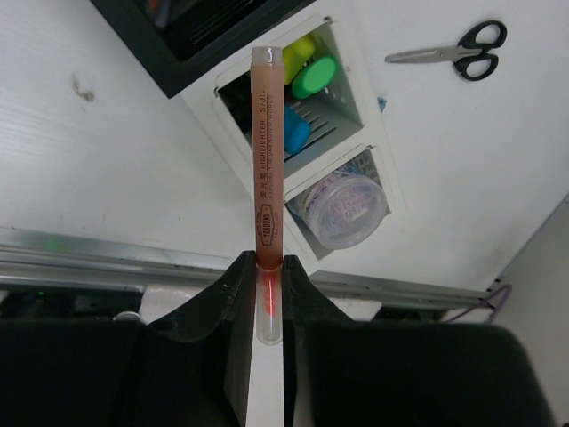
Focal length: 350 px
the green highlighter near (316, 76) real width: 0.016 m.
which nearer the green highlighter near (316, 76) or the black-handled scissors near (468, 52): The green highlighter.
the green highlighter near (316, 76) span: 0.033 m.
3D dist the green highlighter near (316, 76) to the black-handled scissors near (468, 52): 0.284 m.
